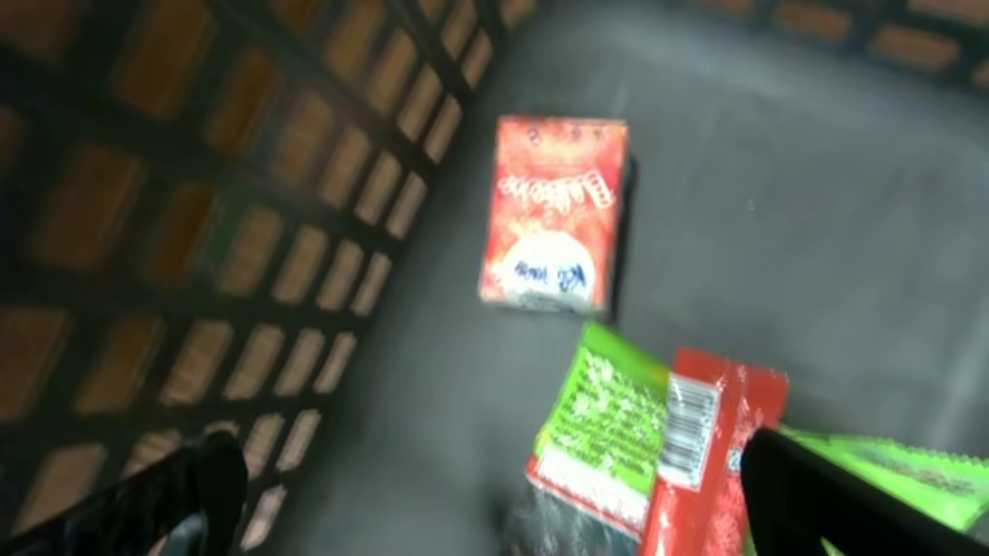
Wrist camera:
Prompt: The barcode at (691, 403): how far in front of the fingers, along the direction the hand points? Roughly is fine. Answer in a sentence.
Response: Looking down the gripper's axis, the fingertips are behind the barcode at (691, 403) by 6 centimetres.

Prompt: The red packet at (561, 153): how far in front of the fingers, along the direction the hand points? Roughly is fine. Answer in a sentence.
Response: Looking down the gripper's axis, the fingertips are behind the red packet at (561, 153) by 13 centimetres.

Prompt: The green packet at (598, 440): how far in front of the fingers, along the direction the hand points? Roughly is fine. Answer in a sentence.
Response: Looking down the gripper's axis, the fingertips are behind the green packet at (598, 440) by 7 centimetres.

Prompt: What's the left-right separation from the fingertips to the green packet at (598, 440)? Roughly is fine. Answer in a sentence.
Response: With respect to the gripper tips, the lateral displacement of the green packet at (598, 440) is 4 centimetres to the right.

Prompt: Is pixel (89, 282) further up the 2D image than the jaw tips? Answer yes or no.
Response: Yes.

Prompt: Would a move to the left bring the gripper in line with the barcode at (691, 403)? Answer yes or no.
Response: no

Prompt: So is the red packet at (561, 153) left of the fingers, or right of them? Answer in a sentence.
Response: To grasp the red packet at (561, 153), the jaws have to slide right.

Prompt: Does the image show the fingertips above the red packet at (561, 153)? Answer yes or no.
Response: No.

